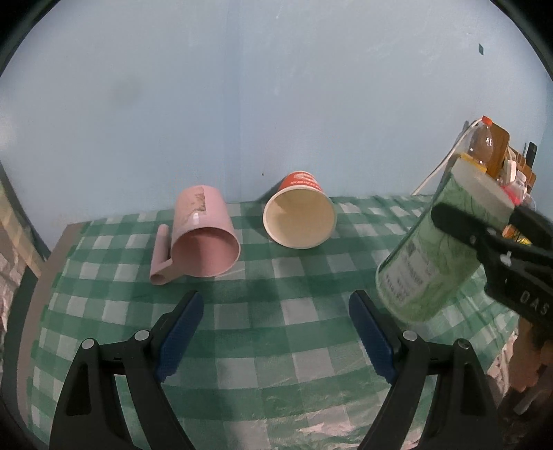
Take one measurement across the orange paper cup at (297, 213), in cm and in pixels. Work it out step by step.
Actual span ≈ 8.7 cm
Endpoints: (269, 235), (325, 194)
Span in pixels = sqrt((325 - 269)^2 + (235 - 194)^2) = 69 px
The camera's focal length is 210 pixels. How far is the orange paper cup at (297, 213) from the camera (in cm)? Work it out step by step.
Depth = focal length * actual span / span in pixels = 210 * 8.7 / 69 = 26.5 cm
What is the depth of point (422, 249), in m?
0.127
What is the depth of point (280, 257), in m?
0.264
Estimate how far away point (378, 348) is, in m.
0.069
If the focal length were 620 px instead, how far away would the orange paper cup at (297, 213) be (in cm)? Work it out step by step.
Depth = focal length * actual span / span in pixels = 620 * 8.7 / 69 = 78.2 cm
